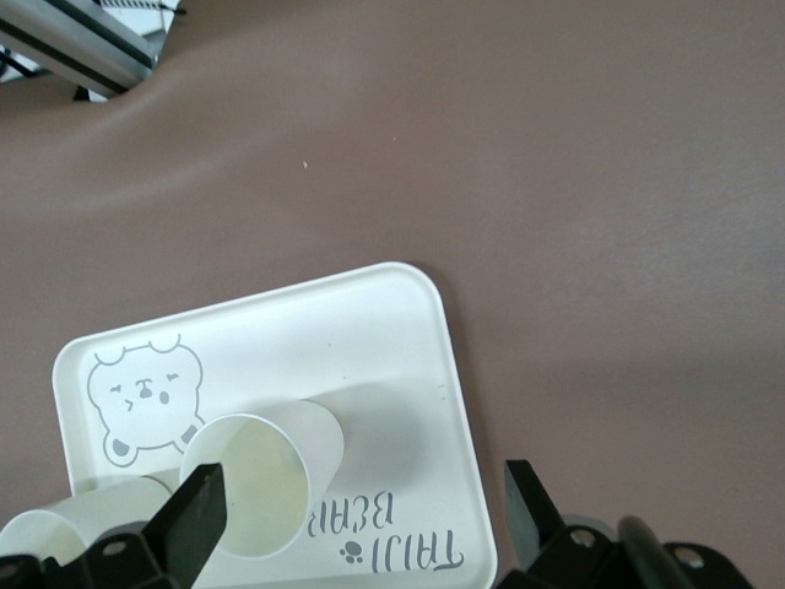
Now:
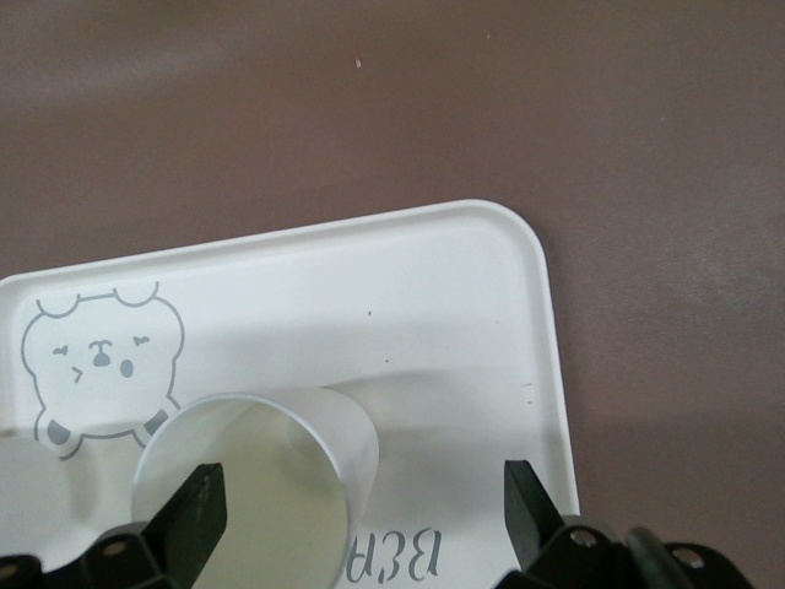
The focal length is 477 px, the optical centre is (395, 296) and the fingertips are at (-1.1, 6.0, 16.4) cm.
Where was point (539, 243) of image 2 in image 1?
[436, 290]
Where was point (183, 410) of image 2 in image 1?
[205, 426]
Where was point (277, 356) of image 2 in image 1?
[269, 380]
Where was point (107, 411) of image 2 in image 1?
[153, 429]
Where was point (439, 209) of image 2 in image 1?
[369, 269]
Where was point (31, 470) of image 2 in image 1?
[103, 476]
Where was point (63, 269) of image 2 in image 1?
[111, 331]
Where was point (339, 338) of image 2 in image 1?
[310, 364]
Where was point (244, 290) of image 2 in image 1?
[241, 335]
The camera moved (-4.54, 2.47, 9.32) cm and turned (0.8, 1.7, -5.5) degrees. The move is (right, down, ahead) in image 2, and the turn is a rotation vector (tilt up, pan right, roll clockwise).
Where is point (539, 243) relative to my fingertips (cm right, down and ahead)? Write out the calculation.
In image 1: (436, 290)
Lens distortion: small
With the camera's turn undone = (436, 290) rotated by (-0.8, -1.7, 5.5) degrees = (422, 300)
Disparity in x = 422 - 539 = -117 px
Pixels from centre = 422 - 395 = 27 px
Depth = (focal length * move right - pixels from centre * move ahead) / disparity = (477 * (-4.54) - 27 * 9.32) / (-117) = (-2165.58 - 251.64) / (-117) = -2417.22 / (-117) = 20.7 cm
Right of the camera = (x - centre x) * depth / focal length = (539 - 395) * 20.7 / 477 = 6.2 cm
Down from the camera = (y - centre y) * depth / focal length = (243 - 296) * 20.7 / 477 = -2.3 cm
From the fingertips = (right, down, depth) - fingertips = (6.2, -2.3, 20.7) - (-1.1, 6.0, 16.4) = (7.3, -8.3, 4.3) cm
Between the fingers? no
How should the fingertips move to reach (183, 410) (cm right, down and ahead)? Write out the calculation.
In image 1: (205, 426)
Lens distortion: small
With the camera's turn undone = (205, 426) rotated by (-0.8, -1.7, 5.5) degrees = (176, 415)
Disparity in x = 176 - 183 = -7 px, too small to triangulate
Depth ~ 15.8 cm
Right of the camera = (x - centre x) * depth / focal length = (183 - 395) * 15.8 / 477 = -7.0 cm
Down from the camera = (y - centre y) * depth / focal length = (410 - 296) * 15.8 / 477 = 3.8 cm
From the fingertips = (right, down, depth) - fingertips = (-7.0, 3.8, 15.8) - (-1.1, 6.0, 16.4) = (-5.9, -2.2, -0.6) cm
Between the fingers? no
